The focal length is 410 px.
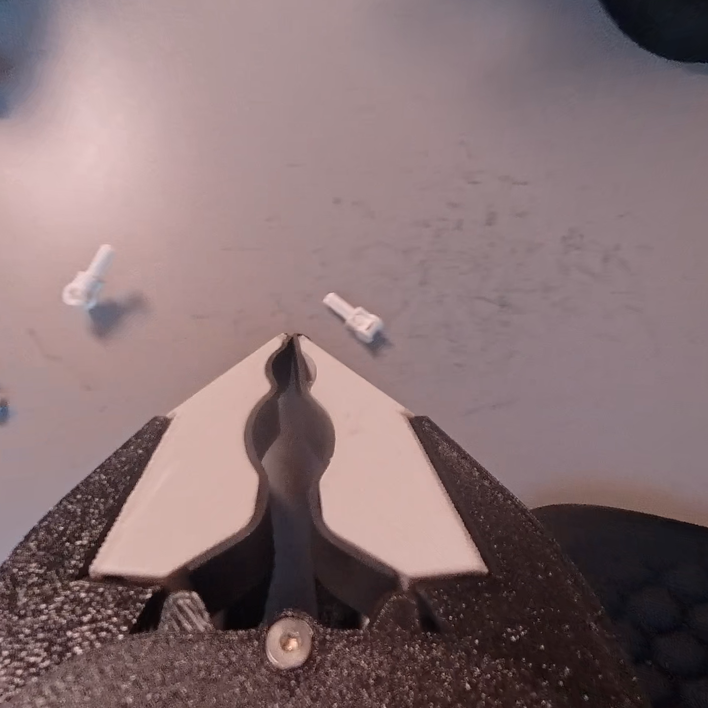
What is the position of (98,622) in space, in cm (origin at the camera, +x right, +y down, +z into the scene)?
(-3.6, 3.8, 5.1)

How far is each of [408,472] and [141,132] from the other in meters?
0.165

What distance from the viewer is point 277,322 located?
15.5cm

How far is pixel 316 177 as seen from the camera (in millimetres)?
172

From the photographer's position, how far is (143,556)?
0.060m

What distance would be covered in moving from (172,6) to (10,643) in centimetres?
22.6

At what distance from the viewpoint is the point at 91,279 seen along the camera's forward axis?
13.5 cm

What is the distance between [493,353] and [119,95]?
0.181m

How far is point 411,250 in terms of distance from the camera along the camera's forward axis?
0.572 feet

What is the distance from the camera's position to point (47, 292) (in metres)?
0.138

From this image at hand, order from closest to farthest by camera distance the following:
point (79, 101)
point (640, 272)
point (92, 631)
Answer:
point (92, 631) < point (79, 101) < point (640, 272)

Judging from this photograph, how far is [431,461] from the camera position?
0.284ft

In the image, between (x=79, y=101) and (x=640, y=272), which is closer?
(x=79, y=101)

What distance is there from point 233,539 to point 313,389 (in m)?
0.048

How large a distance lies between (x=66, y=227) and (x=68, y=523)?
126 millimetres

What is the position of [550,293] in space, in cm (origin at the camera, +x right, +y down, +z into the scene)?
(7.9, -2.4, 18.4)

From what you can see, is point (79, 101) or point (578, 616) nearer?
point (578, 616)

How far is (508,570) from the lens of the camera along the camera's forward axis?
0.066m

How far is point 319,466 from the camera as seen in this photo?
0.480 ft

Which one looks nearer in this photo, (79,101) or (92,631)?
(92,631)

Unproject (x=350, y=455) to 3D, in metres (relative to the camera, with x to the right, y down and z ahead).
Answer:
(-0.001, 0.022, 0.086)

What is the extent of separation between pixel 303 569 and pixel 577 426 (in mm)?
119

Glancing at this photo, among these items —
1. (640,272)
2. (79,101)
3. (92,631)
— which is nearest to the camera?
(92,631)
